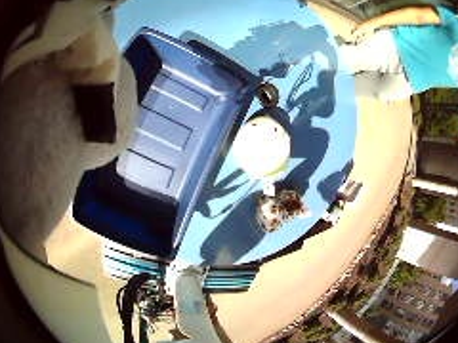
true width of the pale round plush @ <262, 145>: 4.7 in.
